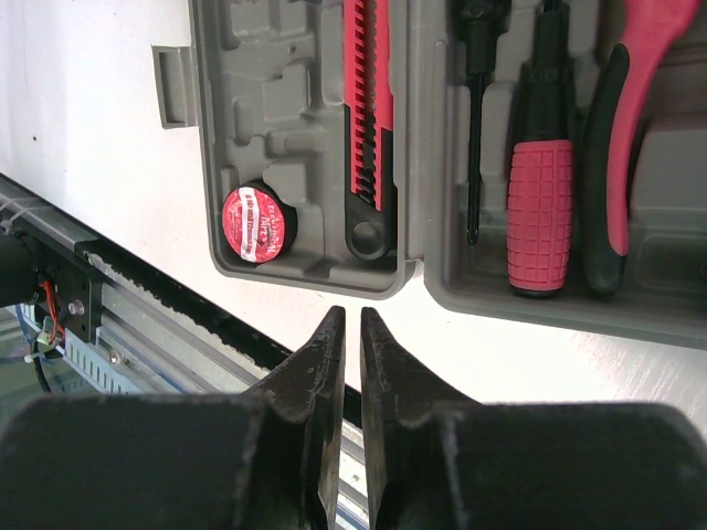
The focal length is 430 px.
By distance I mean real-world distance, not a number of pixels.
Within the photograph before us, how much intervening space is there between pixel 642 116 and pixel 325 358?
0.435 ft

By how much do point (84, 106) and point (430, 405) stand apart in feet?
1.19

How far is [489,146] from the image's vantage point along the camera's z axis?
16.4cm

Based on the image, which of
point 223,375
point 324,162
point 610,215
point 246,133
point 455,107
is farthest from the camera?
point 223,375

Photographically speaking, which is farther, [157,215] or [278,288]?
[157,215]

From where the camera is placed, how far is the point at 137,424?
0.03 m

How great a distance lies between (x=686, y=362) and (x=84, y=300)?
1.325 ft

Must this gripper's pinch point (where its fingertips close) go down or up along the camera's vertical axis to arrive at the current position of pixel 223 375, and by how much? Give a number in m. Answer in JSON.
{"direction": "down", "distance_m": 0.059}

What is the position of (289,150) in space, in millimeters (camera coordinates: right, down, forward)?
(-35, -60, 228)

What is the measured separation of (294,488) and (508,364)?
157mm

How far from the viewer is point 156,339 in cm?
33.0

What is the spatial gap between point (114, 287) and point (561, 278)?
1.091 ft

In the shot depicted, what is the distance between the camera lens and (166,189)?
0.953 feet

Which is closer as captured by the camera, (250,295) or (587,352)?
(587,352)

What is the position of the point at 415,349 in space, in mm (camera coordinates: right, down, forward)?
(29, 42, 214)

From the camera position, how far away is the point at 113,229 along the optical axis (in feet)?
1.10

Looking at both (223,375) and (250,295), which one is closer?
(250,295)

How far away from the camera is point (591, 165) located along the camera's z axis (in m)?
0.14

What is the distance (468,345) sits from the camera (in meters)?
0.20

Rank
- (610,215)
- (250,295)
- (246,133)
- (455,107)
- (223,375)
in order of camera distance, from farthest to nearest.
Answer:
(223,375), (250,295), (246,133), (455,107), (610,215)

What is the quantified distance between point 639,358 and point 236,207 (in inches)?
7.85

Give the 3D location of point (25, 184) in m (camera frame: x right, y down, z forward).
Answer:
(-0.309, -0.075, 0.399)

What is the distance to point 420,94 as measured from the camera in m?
0.17

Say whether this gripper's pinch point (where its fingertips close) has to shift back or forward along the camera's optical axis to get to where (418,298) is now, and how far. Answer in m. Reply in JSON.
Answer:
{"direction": "forward", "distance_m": 0.059}

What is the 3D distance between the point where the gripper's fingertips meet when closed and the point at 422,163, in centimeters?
6.9

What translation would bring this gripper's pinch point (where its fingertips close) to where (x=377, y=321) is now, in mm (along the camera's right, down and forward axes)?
(8, -1, -26)

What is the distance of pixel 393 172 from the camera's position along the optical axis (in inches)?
7.32
